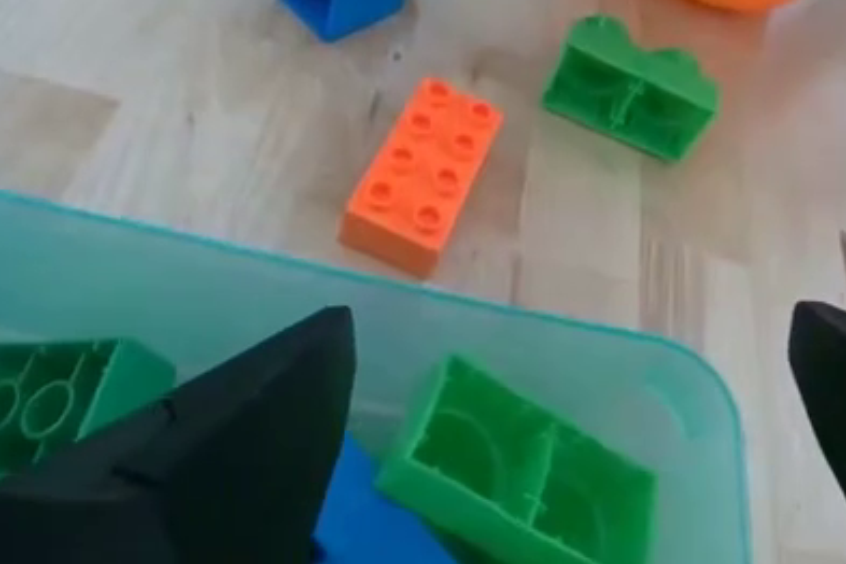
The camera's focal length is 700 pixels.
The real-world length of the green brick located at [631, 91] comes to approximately 6.2 centimeters.
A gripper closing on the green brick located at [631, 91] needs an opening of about 3.7 centimeters.
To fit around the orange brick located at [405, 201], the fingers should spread 3.1 centimeters.
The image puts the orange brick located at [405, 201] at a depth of 21.7 centimeters.
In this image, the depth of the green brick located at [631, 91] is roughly 26.6 centimeters.
